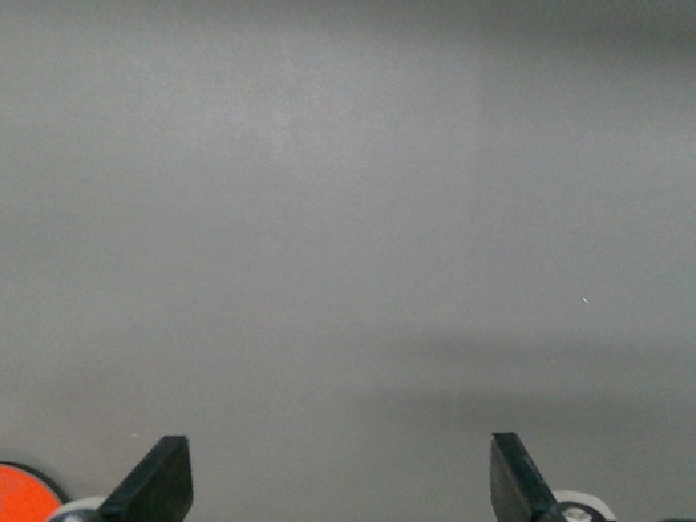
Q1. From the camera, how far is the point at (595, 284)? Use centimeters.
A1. approx. 56.1 centimeters

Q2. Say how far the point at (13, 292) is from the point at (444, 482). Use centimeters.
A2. approx. 55.3 centimeters

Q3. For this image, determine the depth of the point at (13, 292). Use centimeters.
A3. approx. 61.8 centimeters

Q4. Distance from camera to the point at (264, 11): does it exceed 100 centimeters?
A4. no

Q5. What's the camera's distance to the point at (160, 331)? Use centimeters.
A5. approx. 60.9 centimeters

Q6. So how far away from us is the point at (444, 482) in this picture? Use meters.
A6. approx. 0.600 meters

